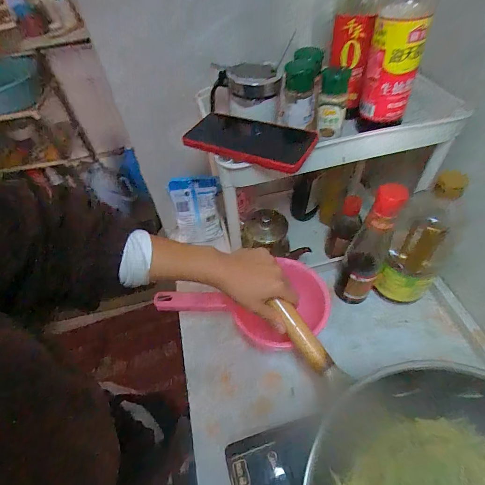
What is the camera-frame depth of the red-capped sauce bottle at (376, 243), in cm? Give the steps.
Opposite edges: (399, 184), (344, 302)
Real span parallel to the image plane ≈ 20.7 cm
Span in the image = √((399 − 344)² + (302 − 184)²) = 130 px
Focal length ≈ 300 px
Depth = focal length × real span / span in the image = 300 × 20.7 / 130 = 47.8 cm
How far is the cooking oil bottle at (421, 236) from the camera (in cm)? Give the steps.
Opposite edges: (457, 170), (391, 301)
Real span parallel to the image plane ≈ 22.8 cm
Span in the image = √((457 − 391)² + (301 − 170)²) = 147 px
Depth = focal length × real span / span in the image = 300 × 22.8 / 147 = 46.5 cm
